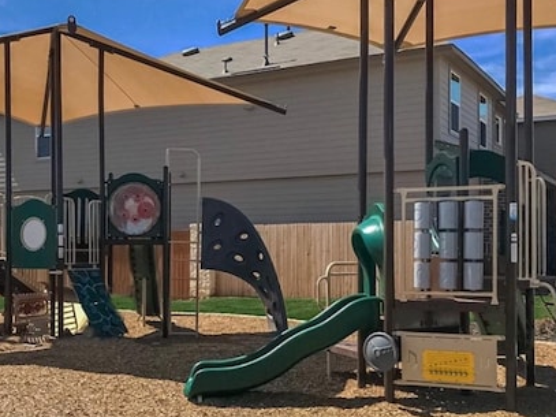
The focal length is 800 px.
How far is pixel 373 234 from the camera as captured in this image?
7660 mm

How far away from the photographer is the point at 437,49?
2058 centimetres

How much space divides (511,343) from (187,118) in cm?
1863

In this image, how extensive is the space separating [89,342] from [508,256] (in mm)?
6647

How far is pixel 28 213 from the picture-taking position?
11635 millimetres

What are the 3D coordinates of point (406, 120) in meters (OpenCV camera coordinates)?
(3.30, -2.25, 20.74)

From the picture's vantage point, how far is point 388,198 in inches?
273

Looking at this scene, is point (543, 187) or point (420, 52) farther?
point (420, 52)

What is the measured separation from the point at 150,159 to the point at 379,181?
7503 millimetres

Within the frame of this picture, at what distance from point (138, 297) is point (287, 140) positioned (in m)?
9.63

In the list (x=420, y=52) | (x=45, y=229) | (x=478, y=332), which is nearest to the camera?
(x=478, y=332)

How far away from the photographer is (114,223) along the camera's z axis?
1232 cm

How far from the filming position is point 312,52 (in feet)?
75.6

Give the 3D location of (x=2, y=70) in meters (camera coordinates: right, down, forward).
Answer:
(-4.76, -2.38, 13.60)

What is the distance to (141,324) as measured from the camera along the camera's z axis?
13.9 metres

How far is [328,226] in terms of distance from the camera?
20302 millimetres

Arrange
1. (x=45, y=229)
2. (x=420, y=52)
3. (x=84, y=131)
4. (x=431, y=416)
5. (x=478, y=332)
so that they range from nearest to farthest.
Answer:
(x=431, y=416)
(x=478, y=332)
(x=45, y=229)
(x=420, y=52)
(x=84, y=131)

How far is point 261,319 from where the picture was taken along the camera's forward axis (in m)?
14.7

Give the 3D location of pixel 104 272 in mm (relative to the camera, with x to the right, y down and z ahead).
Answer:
(-2690, 996, 12340)

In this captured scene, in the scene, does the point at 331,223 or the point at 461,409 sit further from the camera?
the point at 331,223

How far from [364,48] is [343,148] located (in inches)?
537

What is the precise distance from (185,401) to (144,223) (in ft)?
18.7
